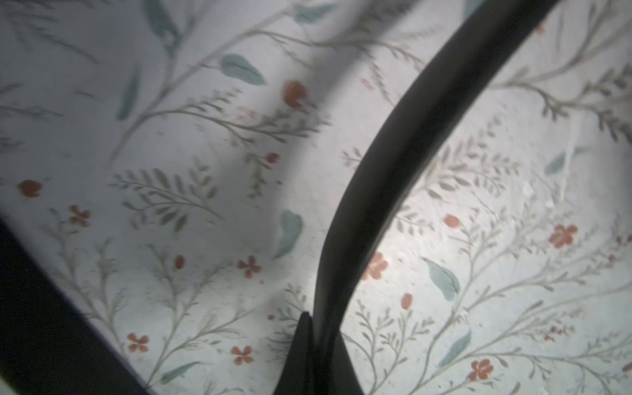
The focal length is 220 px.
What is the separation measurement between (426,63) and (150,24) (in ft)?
0.419

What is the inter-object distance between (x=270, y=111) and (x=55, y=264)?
143 millimetres

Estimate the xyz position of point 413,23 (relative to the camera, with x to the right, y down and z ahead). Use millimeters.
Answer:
(44, -74, 101)

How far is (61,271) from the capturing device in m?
0.123

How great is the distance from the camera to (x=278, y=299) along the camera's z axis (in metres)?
0.127

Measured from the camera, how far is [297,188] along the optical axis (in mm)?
115

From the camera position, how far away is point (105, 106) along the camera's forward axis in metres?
0.107

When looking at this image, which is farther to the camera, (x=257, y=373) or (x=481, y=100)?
(x=257, y=373)

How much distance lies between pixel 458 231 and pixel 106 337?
210 mm

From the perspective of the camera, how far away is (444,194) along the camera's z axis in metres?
0.116

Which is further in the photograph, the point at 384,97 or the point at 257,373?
the point at 257,373

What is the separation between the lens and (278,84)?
0.106 meters

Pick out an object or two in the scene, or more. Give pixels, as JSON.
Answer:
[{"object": "belt strap", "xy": [392, 154]}]

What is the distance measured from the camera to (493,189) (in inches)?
4.55

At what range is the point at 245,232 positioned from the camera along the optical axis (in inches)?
4.70

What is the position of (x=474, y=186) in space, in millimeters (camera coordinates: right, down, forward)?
(82, -6, 115)

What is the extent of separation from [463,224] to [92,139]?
195 mm
